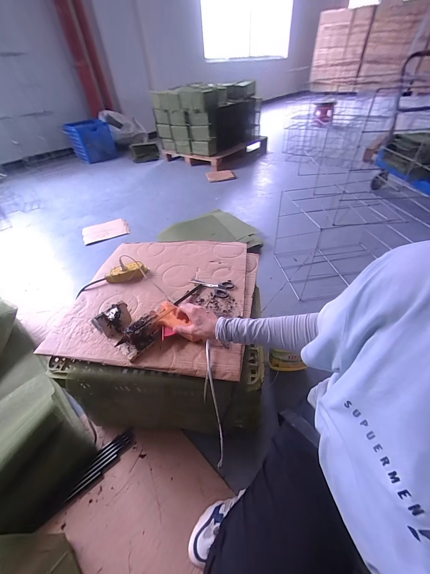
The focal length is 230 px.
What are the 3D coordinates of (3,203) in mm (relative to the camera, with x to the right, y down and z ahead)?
(-1933, -762, 2100)

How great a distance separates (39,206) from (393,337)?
275.2 cm

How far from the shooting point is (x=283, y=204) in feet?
3.933

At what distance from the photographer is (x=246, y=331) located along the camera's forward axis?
0.479 m

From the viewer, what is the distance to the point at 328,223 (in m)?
1.101

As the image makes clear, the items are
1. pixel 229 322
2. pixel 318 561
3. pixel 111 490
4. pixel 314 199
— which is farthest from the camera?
pixel 314 199

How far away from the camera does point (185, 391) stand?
1.999 ft

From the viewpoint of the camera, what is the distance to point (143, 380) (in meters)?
0.590

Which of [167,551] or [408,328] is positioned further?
[167,551]

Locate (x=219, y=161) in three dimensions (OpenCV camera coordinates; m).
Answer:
(0.051, -1.357, 2.487)

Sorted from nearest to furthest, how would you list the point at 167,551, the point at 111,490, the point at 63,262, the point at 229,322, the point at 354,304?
1. the point at 354,304
2. the point at 229,322
3. the point at 167,551
4. the point at 111,490
5. the point at 63,262

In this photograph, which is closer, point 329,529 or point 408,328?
point 408,328

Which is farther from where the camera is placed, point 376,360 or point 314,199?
point 314,199

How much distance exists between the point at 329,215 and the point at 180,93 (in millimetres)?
2164

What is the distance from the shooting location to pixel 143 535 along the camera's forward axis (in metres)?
0.599

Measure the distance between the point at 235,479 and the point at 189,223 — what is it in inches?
54.65

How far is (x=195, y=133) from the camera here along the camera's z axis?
2.471m

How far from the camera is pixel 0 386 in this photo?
0.892 metres

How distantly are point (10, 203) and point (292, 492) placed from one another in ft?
9.474

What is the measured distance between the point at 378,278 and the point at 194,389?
1.676 ft

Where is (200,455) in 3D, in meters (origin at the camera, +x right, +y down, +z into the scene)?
(-0.046, 0.522, 0.714)

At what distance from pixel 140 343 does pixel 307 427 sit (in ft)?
1.379

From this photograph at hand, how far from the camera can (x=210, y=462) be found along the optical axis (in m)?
0.689
